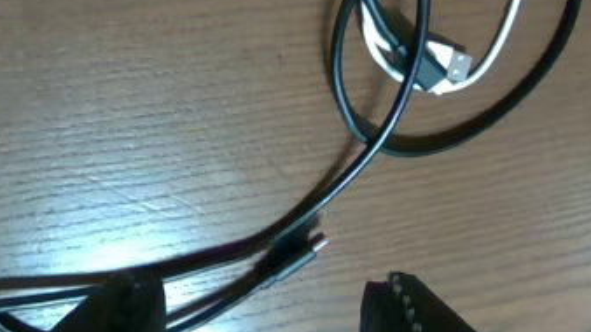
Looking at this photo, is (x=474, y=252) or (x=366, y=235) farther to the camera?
(x=474, y=252)

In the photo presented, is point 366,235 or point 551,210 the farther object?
point 551,210

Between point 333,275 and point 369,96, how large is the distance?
7.7cm

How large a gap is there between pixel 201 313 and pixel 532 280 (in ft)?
0.54

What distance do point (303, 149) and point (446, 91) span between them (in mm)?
68

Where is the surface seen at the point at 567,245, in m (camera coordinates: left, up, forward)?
(-0.134, -0.039, 0.293)

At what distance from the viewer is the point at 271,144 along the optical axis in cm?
21.9

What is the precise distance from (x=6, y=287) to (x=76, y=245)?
0.03 metres

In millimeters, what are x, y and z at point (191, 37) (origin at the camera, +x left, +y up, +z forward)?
(37, 45, 196)

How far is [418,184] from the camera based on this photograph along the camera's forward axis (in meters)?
0.25

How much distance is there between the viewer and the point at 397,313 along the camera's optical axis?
8.9 centimetres

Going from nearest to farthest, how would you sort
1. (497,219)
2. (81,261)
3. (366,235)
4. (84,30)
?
(84,30) < (81,261) < (366,235) < (497,219)

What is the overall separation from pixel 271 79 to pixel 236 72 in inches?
0.55

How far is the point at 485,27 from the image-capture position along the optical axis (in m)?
0.24

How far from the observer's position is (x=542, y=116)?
0.27 metres

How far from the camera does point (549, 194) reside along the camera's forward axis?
28.0 centimetres

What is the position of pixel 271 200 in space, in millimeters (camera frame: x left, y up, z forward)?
(10, -13, 226)

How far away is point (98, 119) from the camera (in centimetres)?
19.2

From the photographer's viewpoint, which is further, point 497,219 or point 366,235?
point 497,219

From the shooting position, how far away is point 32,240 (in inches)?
7.70

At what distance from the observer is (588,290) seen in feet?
1.01

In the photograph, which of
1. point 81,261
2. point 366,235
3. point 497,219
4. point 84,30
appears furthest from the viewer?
point 497,219

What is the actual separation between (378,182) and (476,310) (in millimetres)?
89
